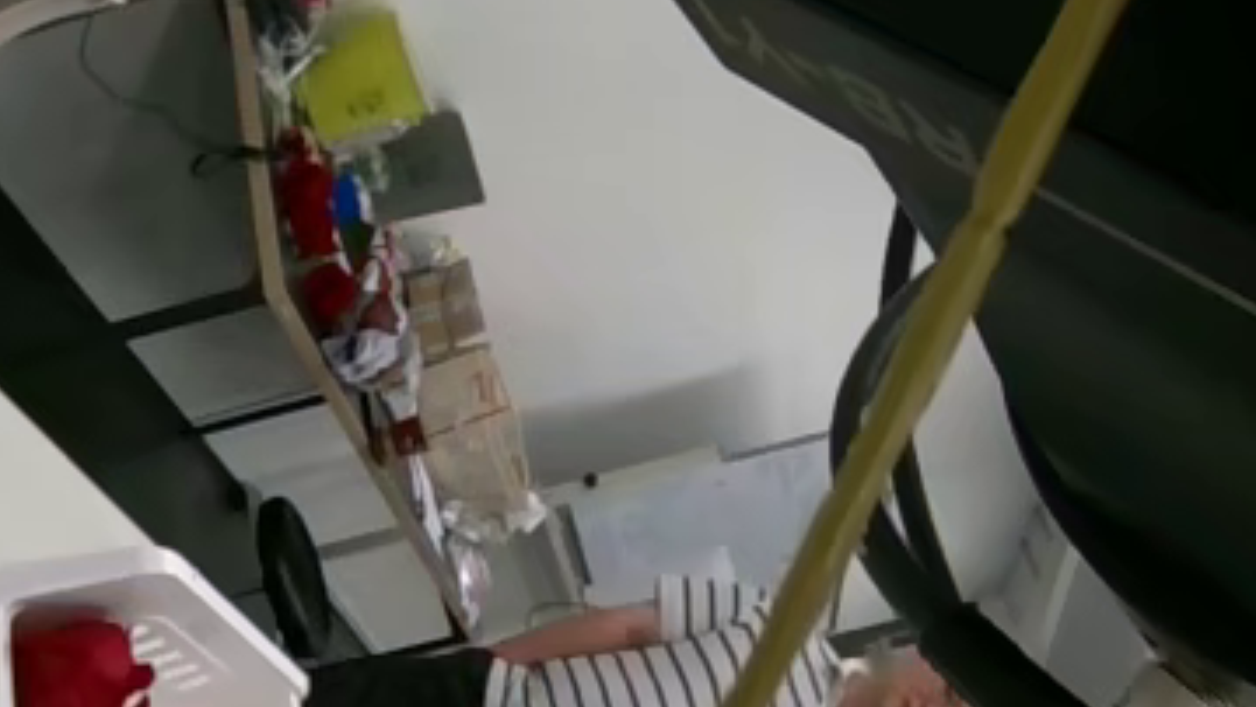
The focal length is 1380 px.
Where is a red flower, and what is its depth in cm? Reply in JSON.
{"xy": [64, 687], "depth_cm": 67.6}
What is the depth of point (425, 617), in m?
4.773
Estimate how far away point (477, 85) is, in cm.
280.9
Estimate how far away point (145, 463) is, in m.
3.421
